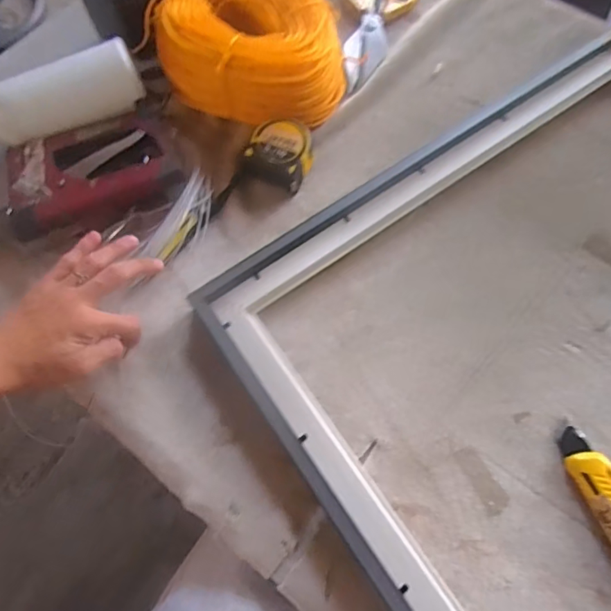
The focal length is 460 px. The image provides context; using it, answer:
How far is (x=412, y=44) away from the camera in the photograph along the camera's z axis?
0.56 meters

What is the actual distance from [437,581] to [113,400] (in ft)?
1.00

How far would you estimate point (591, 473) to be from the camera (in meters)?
0.37

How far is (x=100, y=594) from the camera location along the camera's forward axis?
104.4 centimetres

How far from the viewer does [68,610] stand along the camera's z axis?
1.01m

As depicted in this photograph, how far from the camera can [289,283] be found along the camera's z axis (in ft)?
1.46

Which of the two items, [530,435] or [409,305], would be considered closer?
[530,435]

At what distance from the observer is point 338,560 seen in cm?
36.1

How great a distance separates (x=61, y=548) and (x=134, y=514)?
16.2 centimetres

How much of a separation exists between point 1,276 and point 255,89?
0.32 metres

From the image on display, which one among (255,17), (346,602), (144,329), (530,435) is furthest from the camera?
(255,17)

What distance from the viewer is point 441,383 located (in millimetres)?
417

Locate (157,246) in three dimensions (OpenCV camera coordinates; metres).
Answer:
(-0.144, -0.057, 0.451)

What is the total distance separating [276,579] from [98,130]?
464mm

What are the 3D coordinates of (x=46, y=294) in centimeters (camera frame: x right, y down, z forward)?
(-21.2, -0.9, 38.0)

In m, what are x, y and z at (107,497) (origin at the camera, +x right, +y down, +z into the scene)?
(-0.447, 0.431, 1.046)

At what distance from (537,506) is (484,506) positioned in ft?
0.14

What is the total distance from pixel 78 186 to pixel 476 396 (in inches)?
16.59

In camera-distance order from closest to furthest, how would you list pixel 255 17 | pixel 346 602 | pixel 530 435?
pixel 346 602 → pixel 530 435 → pixel 255 17

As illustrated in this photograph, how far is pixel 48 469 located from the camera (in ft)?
3.68

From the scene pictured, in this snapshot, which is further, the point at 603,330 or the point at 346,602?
the point at 603,330

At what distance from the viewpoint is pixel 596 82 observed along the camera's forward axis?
0.51 meters
